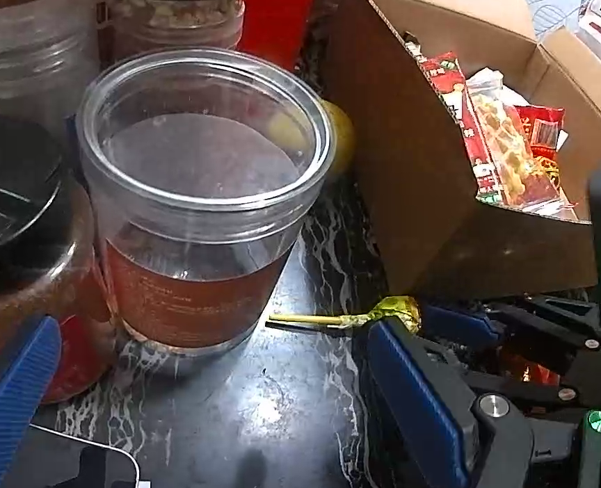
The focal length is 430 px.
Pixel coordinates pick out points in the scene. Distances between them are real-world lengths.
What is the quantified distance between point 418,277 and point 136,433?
6.10 inches

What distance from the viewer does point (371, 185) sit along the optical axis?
26.3cm

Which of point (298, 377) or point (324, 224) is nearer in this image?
point (298, 377)

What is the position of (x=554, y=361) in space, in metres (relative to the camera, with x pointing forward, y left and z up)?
(0.171, -0.122, -0.057)

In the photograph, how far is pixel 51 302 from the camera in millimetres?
110

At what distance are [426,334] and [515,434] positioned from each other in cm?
15.2

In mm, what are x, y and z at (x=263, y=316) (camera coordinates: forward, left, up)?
(214, 18, -37)

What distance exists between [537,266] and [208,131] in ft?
0.67

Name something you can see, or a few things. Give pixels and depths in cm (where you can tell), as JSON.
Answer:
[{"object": "small red packet", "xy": [525, 365], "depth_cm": 19.9}, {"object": "clear jar", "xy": [205, 201]}, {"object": "lollipop", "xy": [400, 309]}]

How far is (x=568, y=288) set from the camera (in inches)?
11.09

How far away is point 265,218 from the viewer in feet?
0.38

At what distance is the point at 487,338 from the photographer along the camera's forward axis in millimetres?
194

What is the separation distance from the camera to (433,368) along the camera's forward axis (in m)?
0.10

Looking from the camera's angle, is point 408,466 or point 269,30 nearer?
point 408,466

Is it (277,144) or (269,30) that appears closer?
(277,144)

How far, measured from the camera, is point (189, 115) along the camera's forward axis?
15.4 cm

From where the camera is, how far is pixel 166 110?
0.493 ft
